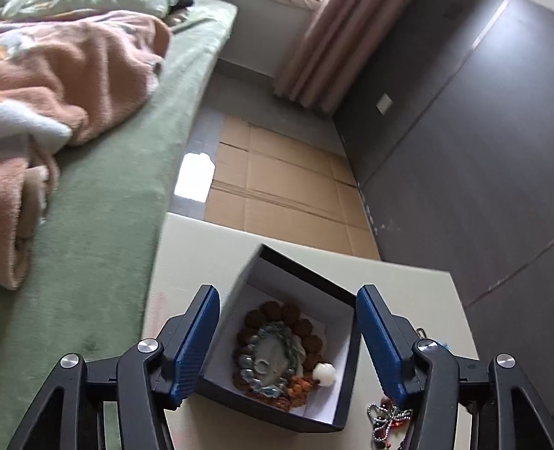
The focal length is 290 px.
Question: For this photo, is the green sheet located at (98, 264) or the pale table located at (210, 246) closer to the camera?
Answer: green sheet

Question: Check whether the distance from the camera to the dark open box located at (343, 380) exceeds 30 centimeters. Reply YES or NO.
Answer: NO

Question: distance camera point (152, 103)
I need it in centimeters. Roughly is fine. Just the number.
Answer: 36

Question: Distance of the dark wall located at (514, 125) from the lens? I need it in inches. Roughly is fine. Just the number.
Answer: 23

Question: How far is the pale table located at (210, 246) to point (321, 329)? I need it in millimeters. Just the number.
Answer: 131

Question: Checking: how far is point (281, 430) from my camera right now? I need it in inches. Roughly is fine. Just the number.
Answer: 7

